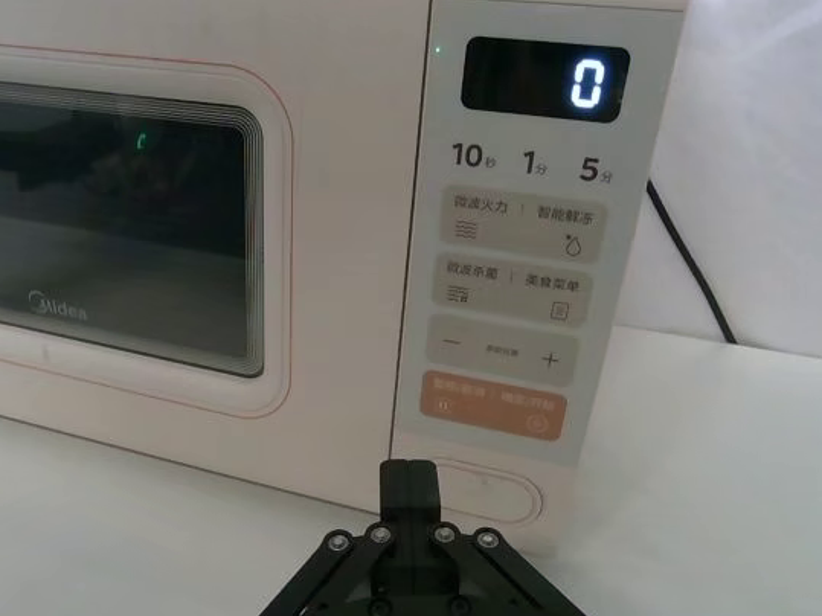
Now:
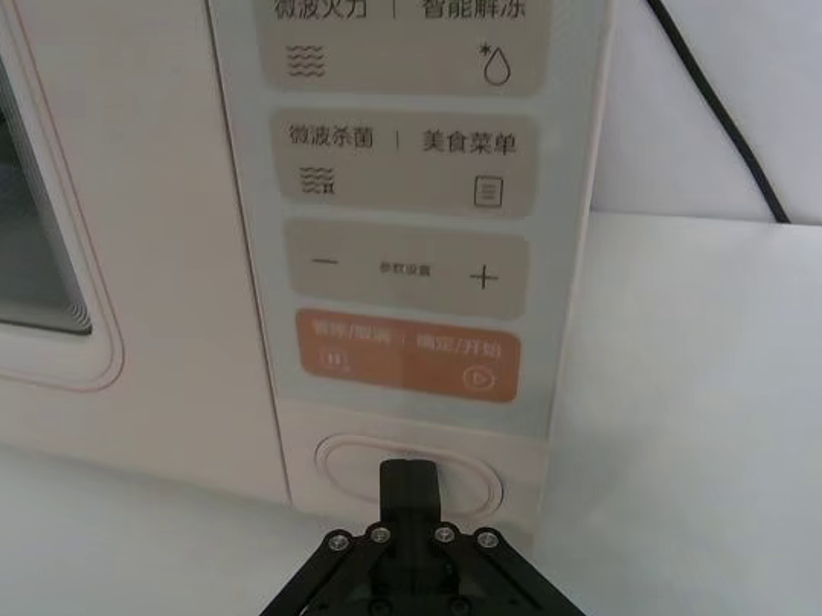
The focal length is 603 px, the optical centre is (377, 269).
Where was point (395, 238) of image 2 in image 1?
[499, 332]
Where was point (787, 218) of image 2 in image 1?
[734, 340]
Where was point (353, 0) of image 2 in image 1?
[499, 203]
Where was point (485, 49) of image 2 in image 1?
[568, 237]
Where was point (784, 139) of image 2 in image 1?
[734, 279]
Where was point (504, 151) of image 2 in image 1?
[571, 290]
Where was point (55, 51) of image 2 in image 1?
[308, 202]
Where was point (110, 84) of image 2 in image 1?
[338, 225]
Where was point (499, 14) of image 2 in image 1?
[578, 221]
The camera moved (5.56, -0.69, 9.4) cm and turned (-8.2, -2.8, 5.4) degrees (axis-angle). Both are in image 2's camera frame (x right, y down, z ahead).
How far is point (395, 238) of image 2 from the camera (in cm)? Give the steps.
Match in image 1: (499, 332)
Lens distortion: small
With the camera's turn undone = (499, 332) rotated by (8.2, 2.8, -5.4) degrees = (531, 233)
Parallax in x = 531 − 395 = 136 px
Pixels from centre = 531 − 377 = 154 px
Depth = (focal length × move right − pixels from centre × move ahead) ÷ parallax = (603 × 5.56 − 154 × 9.4) ÷ 136 = (3352.68 − 1447.6) ÷ 136 = 1905.08 ÷ 136 = 14.0 cm
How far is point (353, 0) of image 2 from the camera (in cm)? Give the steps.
Match in image 1: (499, 203)
Lens distortion: small
With the camera's turn undone = (499, 203) rotated by (8.2, 2.8, -5.4) degrees = (523, 99)
Parallax in x = 523 − 353 = 170 px
Pixels from centre = 523 − 377 = 146 px
Depth = (focal length × move right − pixels from centre × move ahead) ÷ parallax = (603 × 5.56 − 146 × 9.4) ÷ 170 = (3352.68 − 1372.4) ÷ 170 = 1980.28 ÷ 170 = 11.6 cm
